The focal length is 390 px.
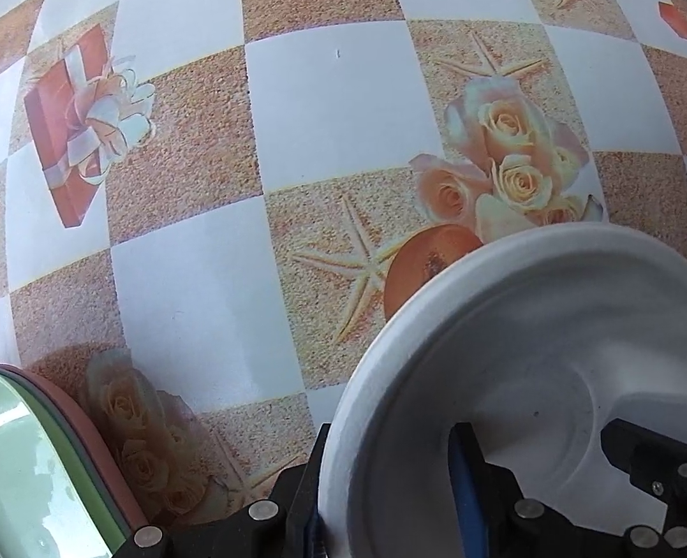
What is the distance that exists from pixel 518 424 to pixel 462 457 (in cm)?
3.2

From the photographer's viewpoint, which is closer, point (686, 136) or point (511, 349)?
point (511, 349)

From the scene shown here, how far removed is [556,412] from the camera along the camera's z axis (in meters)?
0.11

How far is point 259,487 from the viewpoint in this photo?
135 mm

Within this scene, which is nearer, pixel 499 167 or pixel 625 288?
pixel 625 288

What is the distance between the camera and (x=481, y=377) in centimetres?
10.8

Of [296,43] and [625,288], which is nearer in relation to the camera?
[625,288]

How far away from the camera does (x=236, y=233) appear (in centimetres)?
14.0

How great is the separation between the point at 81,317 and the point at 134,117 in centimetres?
8.6

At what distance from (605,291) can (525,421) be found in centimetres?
5.1

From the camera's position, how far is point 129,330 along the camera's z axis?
0.457ft

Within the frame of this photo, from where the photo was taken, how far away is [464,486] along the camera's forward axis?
85 mm

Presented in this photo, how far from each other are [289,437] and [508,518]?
0.293 feet

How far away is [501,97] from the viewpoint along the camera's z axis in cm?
14.4

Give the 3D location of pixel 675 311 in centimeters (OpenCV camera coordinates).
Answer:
(9.2, 0.5, 8.1)

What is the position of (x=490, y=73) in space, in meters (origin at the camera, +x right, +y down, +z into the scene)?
(0.058, -0.091, 0.145)

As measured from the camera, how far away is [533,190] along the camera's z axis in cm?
14.2

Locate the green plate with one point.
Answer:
[5,489]
